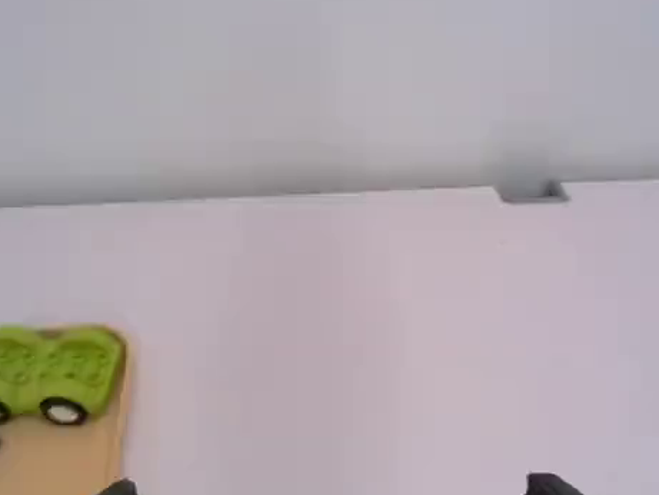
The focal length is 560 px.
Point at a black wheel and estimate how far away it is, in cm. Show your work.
Location: (57, 409)
Edges: (42, 411), (86, 411)
Size in pixels = 86 - 42 = 44 px
True size ≈ 2.8 cm
Distance = focal length * true size / size in pixels = 560 * 2.8 / 44 = 35.6 cm
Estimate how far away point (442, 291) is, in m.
0.444
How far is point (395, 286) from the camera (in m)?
0.448
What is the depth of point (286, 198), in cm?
53.0
